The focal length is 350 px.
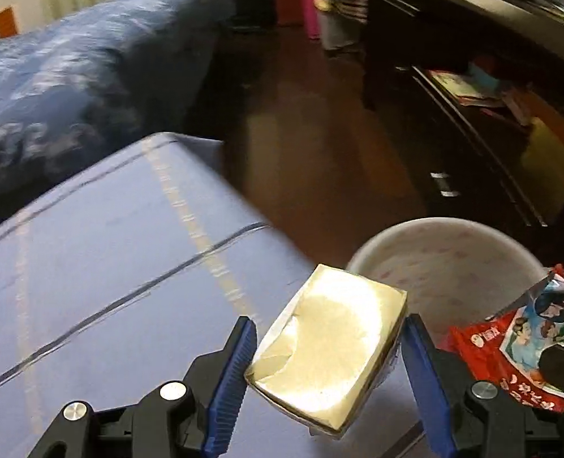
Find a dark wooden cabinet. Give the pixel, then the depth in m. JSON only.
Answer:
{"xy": [529, 128], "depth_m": 0.552}

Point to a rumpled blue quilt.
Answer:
(21, 94)

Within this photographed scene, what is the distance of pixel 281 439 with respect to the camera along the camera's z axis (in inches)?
5.66

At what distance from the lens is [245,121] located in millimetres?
1378

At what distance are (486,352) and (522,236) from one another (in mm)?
432

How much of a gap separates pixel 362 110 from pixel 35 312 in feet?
4.571

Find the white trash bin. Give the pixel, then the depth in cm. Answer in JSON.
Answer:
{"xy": [388, 251], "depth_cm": 34.1}

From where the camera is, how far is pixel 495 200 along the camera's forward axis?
523 mm

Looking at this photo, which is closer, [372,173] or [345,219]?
[345,219]

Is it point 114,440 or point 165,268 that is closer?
point 114,440

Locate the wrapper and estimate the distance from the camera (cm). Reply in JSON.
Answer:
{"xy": [541, 332], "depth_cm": 12.1}

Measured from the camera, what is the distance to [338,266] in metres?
0.842

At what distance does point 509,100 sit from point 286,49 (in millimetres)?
1732

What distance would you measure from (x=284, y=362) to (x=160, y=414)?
0.140 feet

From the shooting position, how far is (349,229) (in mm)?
922

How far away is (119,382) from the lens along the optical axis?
169 mm

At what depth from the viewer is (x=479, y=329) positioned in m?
0.134

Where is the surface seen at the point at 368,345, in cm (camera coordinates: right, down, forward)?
(2.5, 3.5, 9.8)

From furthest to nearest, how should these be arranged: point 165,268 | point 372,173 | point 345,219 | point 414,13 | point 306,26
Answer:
point 306,26 → point 372,173 → point 345,219 → point 414,13 → point 165,268

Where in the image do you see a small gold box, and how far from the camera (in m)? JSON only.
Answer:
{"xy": [327, 352], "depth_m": 0.100}

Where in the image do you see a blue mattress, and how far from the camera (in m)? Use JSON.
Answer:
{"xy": [77, 276], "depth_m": 0.226}

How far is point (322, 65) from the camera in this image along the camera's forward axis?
5.806 ft

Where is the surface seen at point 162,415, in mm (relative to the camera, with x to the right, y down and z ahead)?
(-29, 43, 69)
